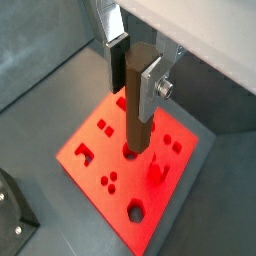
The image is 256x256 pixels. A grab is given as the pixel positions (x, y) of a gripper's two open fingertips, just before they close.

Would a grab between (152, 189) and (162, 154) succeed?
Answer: Yes

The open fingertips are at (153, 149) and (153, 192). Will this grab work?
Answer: Yes

